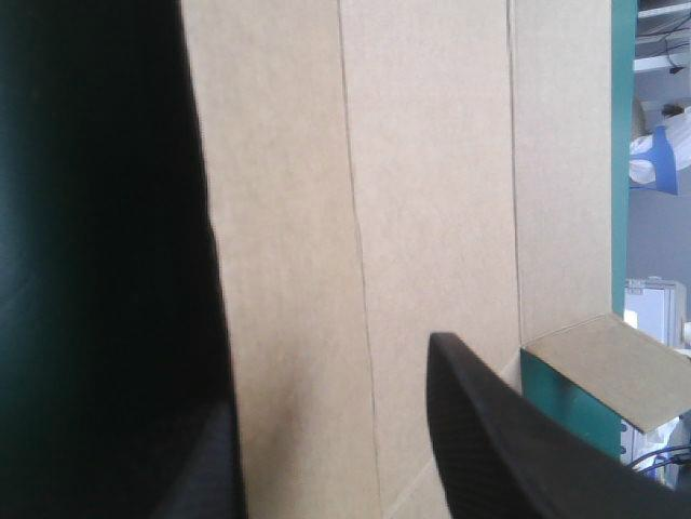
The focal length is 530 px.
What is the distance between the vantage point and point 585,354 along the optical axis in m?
0.347

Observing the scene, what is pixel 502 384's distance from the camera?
0.305 ft

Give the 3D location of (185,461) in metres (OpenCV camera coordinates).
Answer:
(-0.021, 0.031, 0.072)

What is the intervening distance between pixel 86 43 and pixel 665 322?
2588 mm

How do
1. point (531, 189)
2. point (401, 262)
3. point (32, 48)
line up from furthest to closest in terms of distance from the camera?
point (531, 189)
point (401, 262)
point (32, 48)

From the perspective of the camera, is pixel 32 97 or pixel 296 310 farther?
pixel 296 310

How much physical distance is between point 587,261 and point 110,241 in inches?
14.65

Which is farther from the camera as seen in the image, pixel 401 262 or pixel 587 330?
pixel 587 330

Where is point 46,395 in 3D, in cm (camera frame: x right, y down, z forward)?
(-5.5, 3.0, 10.0)

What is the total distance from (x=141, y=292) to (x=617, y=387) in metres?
0.296

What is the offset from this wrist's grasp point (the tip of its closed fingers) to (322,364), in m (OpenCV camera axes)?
(-0.007, 0.009, 0.042)

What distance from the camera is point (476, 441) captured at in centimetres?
8.3

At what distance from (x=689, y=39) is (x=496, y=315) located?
136.80 inches

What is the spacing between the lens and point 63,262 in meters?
0.102

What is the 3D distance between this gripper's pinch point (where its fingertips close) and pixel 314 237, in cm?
5.0

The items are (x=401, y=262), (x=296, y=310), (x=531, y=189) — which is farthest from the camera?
(x=531, y=189)

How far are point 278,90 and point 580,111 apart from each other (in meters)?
0.312

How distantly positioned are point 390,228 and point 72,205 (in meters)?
0.121

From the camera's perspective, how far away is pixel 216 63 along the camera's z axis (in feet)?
0.406

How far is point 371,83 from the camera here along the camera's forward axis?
7.43 inches

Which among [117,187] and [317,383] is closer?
[117,187]

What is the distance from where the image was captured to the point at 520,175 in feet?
1.062

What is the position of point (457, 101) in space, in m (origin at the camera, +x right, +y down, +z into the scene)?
(0.054, -0.062, 0.251)

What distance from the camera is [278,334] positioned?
0.143 metres

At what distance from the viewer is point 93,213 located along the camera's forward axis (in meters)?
0.106

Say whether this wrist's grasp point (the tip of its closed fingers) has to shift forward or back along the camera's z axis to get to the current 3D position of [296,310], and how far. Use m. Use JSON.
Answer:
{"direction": "forward", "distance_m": 0.031}

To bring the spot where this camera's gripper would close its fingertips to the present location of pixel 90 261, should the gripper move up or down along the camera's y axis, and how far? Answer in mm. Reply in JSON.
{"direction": "up", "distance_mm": 26}
